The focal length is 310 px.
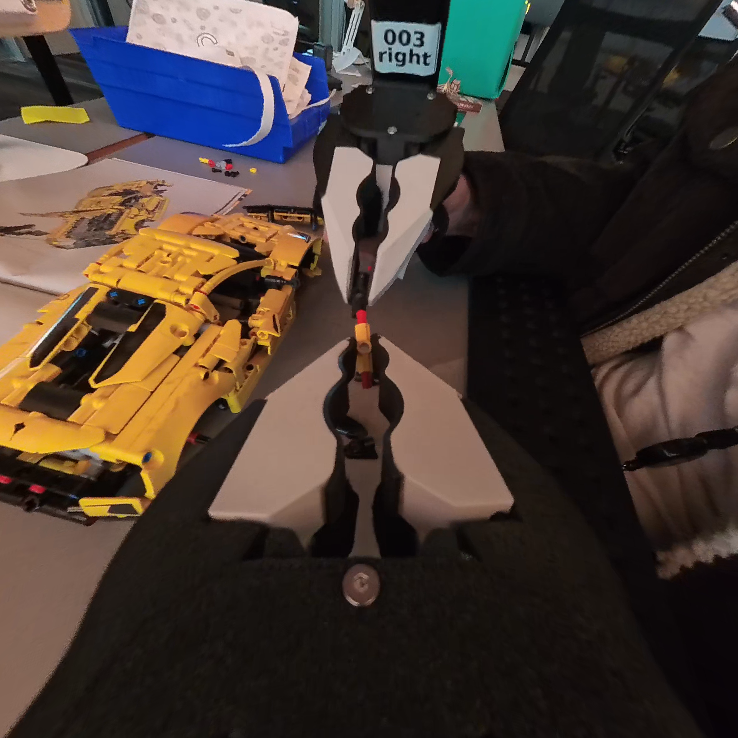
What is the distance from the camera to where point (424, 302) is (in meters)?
0.31

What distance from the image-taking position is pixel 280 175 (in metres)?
0.45

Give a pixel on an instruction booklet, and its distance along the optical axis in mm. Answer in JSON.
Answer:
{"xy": [120, 191], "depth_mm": 359}

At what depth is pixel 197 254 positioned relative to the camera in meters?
0.20

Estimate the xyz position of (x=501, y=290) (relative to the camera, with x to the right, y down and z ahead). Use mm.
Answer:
(131, -78, 307)

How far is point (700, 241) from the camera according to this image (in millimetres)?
226

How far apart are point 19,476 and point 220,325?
0.375ft

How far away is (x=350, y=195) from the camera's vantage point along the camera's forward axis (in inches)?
6.94

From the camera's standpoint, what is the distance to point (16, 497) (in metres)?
0.15

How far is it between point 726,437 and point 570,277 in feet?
0.63

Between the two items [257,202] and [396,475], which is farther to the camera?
[257,202]

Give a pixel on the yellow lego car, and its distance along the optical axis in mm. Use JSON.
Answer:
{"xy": [160, 339], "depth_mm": 162}

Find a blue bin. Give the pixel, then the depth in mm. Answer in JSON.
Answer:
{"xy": [191, 92], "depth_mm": 420}

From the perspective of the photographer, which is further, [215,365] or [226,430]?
[215,365]

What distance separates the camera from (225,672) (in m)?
0.04

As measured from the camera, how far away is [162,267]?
0.610 ft

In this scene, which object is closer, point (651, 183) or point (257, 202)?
point (651, 183)

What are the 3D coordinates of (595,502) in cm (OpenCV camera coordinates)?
(13.1, 7.8, 17.9)

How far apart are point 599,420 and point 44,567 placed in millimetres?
327

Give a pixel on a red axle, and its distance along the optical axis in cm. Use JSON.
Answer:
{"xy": [367, 380], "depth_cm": 14.6}
